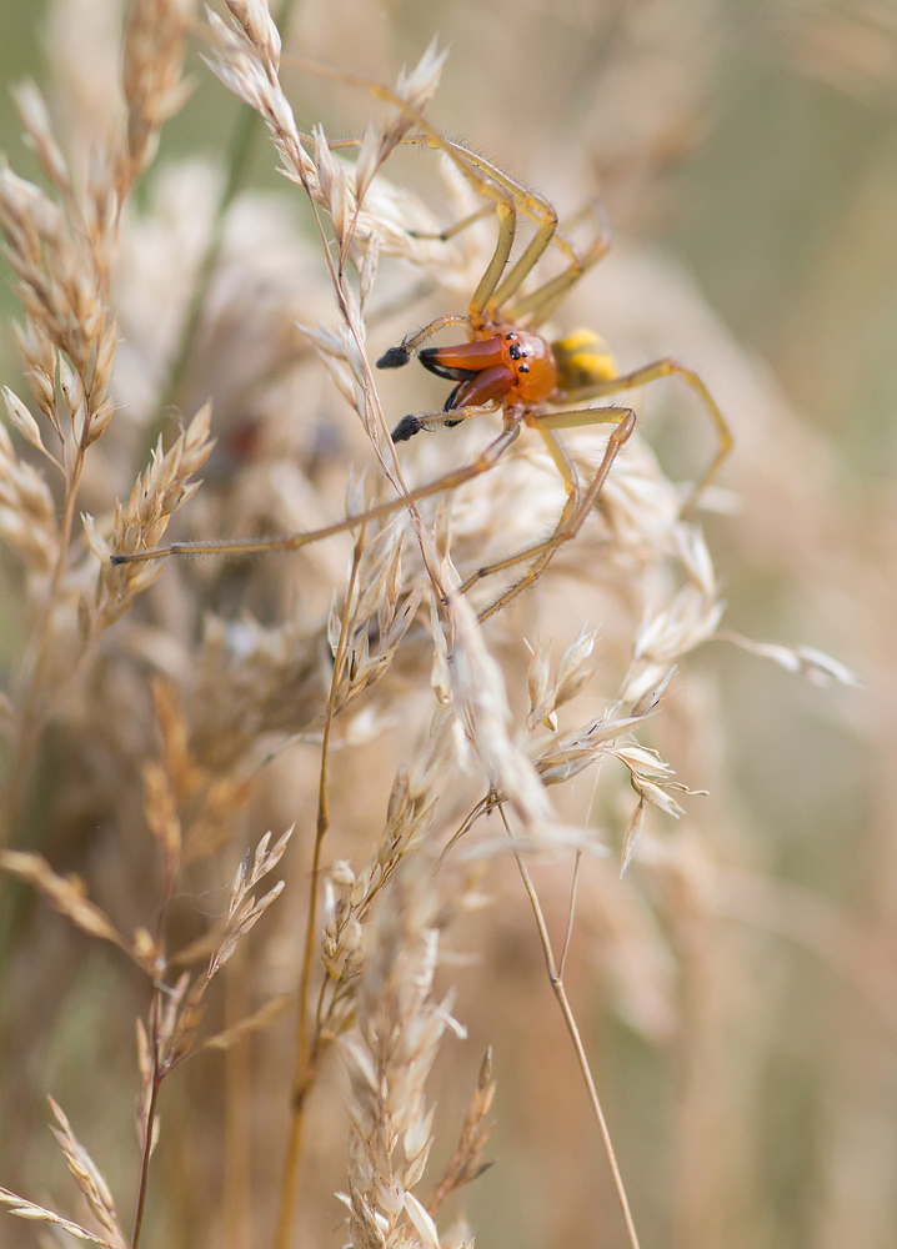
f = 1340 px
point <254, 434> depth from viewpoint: 3.1 inches
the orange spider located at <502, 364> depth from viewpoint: 3.0 inches
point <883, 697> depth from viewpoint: 3.9 inches
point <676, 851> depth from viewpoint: 2.9 inches
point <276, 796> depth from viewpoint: 3.0 inches
